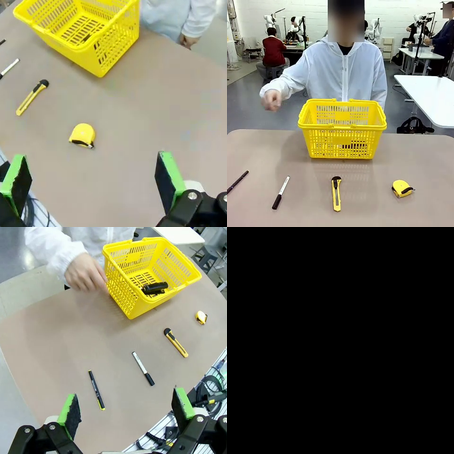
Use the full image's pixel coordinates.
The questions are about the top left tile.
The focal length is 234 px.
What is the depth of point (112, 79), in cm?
67.8
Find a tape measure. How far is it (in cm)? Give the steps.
Pixel: (82, 135)
Edges: (72, 131), (95, 138)
Size in the image = sqrt((95 - 72)^2 + (138 - 131)^2) = 24 px
Physical size ≈ 6.1 cm
Distance = focal length * physical size / size in the image = 234 * 6.1 / 24 = 59.5 cm
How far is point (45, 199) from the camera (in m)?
0.545
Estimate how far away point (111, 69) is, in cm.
69.7
